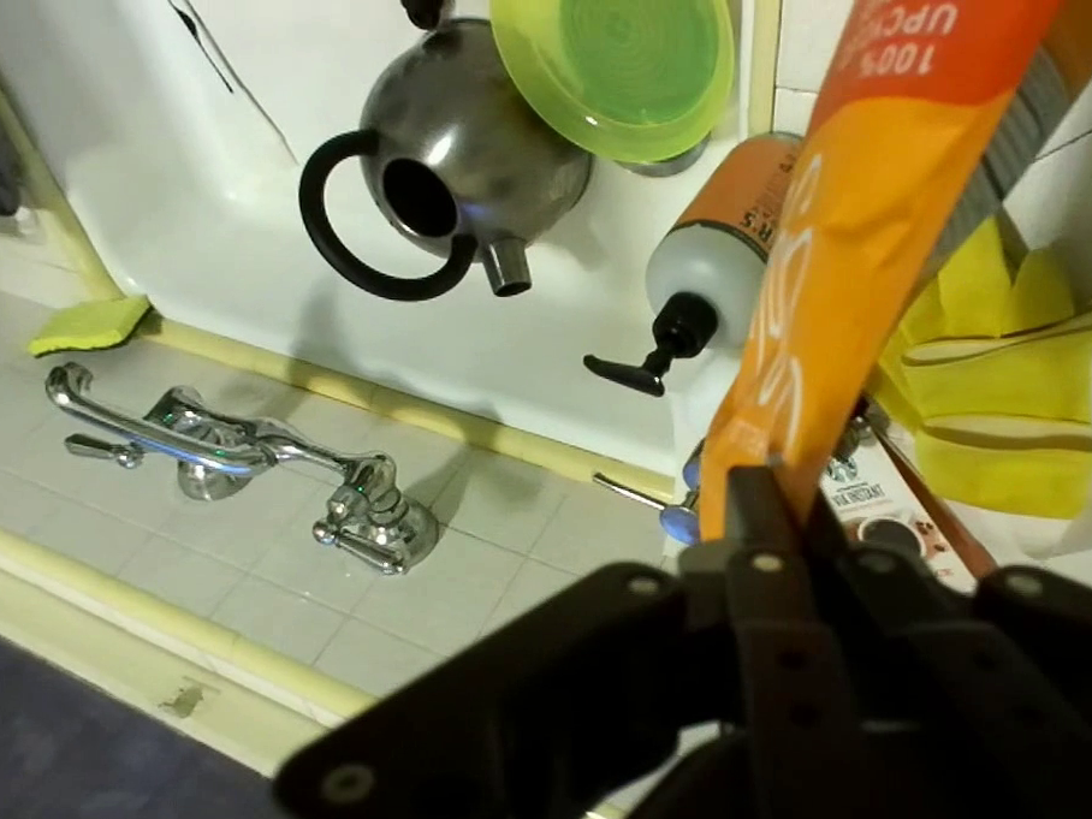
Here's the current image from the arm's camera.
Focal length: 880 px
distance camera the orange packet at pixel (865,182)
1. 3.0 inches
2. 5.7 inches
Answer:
2
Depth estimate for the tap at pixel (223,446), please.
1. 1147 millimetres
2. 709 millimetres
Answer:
2
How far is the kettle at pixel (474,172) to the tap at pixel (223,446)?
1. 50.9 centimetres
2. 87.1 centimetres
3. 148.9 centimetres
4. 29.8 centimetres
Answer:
4
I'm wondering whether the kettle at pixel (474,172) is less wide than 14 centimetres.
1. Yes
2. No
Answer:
2
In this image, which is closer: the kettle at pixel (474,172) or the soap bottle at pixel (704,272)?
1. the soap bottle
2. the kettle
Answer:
1
